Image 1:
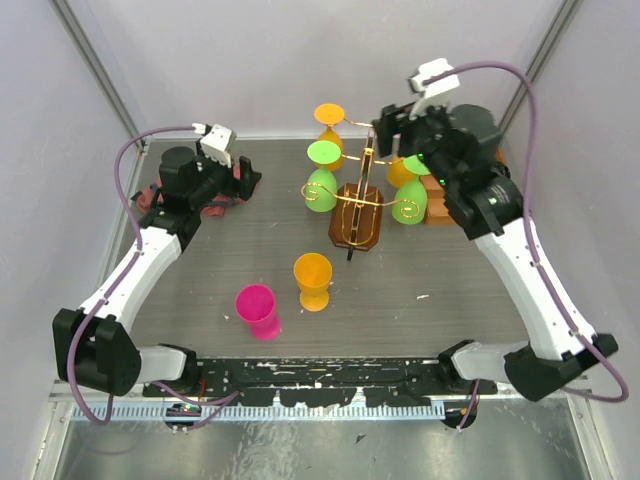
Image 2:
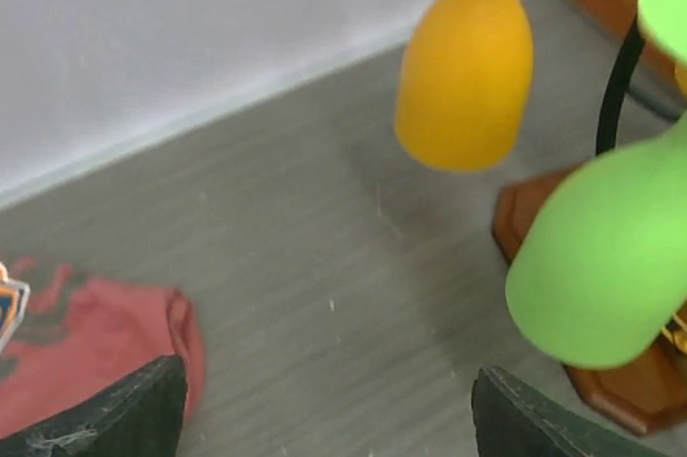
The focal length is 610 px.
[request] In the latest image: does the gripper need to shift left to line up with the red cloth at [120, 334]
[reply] Yes.
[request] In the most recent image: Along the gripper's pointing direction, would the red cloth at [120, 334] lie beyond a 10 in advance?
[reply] No.
